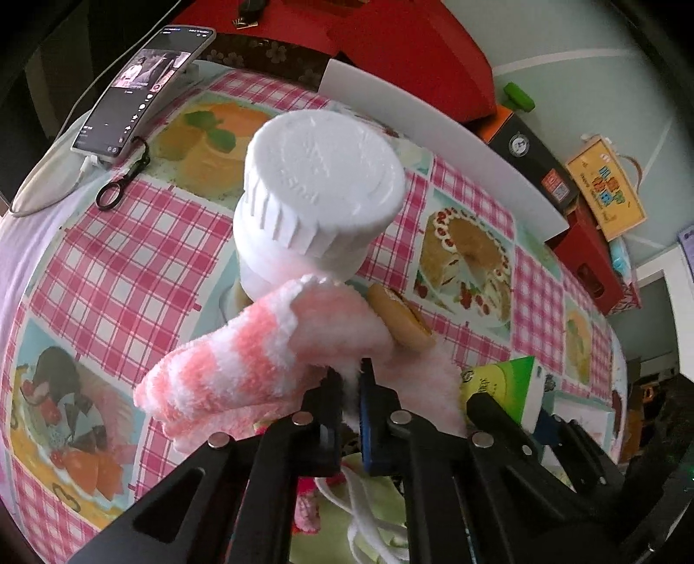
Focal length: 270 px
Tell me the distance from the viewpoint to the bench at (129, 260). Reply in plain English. The distance from the camera to the bench at (129, 260) comes out to 12.1 cm.
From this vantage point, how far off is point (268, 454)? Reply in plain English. From the lens, point (268, 454) is about 6.1 cm away.
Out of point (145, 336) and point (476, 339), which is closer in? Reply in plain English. Comparing point (145, 336) and point (476, 339), the smaller distance from the camera belongs to point (145, 336).
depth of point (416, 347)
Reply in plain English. From where the picture was taken, point (416, 347) is about 13.9 cm away.
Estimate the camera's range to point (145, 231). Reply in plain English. The camera is separated from point (145, 231) by 13.0 cm.
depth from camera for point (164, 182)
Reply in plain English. Judging by eye, point (164, 182) is 14.1 cm from the camera.
